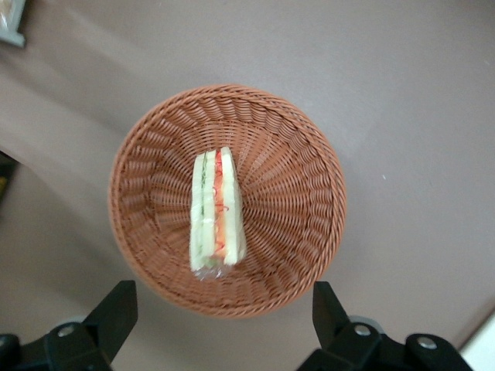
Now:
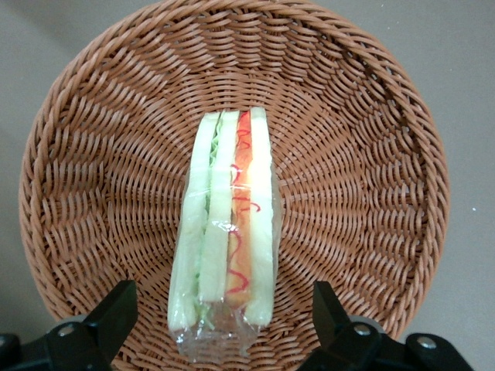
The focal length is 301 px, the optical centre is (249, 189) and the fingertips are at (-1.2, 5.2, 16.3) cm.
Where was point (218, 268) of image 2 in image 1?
[210, 241]
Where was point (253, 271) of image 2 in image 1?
[226, 241]
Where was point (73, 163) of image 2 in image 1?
[132, 196]
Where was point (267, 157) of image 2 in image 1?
[231, 179]
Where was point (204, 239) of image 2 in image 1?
[202, 229]
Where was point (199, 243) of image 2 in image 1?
[200, 231]
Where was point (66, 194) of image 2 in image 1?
[132, 214]
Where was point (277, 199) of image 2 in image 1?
[237, 202]
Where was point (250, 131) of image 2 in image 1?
[221, 164]
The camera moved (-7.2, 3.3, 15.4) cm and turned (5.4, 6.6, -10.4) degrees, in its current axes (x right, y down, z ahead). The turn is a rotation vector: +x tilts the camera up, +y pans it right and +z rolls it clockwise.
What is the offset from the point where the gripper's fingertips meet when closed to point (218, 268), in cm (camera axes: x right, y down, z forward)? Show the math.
Same point in image 1: (210, 241)
Lens distortion: small
Corrected for the turn = (210, 241) rotated by (-5.4, -6.6, 10.4) degrees = (161, 261)
Shift in x = 161 - 218 = -57 px
Pixels from centre = 161 - 249 = -88 px
Depth = (focal length × move right - pixels from centre × move ahead) / shift = (301 × (-7.2) - (-88) × 15.4) / (-57) = (-2167.2 - (-1355.2)) / (-57) = -812 / (-57) = 14.2 cm
Right of the camera = (x - centre x) × depth / focal length = (218 - 249) × 14.2 / 301 = -1.5 cm
Down from the camera = (y - centre y) × depth / focal length = (268 - 189) × 14.2 / 301 = 3.7 cm
Offset = (right, down, depth) - fingertips = (-1.5, 3.7, 14.2) - (-1.2, 5.2, 16.3) = (-0.3, -1.5, -2.1) cm
If I closed now, would that point be between the fingertips? no
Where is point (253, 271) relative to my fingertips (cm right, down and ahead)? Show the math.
Same point in image 1: (226, 241)
Lens distortion: small
Corrected for the turn = (226, 241) rotated by (-5.4, -6.6, 10.4) degrees = (178, 263)
Shift in x = 178 - 253 = -75 px
Pixels from centre = 178 - 249 = -71 px
Depth = (focal length × move right - pixels from centre × move ahead) / shift = (301 × (-7.2) - (-71) × 15.4) / (-75) = (-2167.2 - (-1093.4)) / (-75) = -1073.8 / (-75) = 14.3 cm
Right of the camera = (x - centre x) × depth / focal length = (253 - 249) × 14.3 / 301 = 0.2 cm
Down from the camera = (y - centre y) × depth / focal length = (271 - 189) × 14.3 / 301 = 3.9 cm
Offset = (right, down, depth) - fingertips = (0.2, 3.9, 14.3) - (-1.2, 5.2, 16.3) = (1.4, -1.3, -2.0) cm
If I closed now, would that point be between the fingertips? maybe
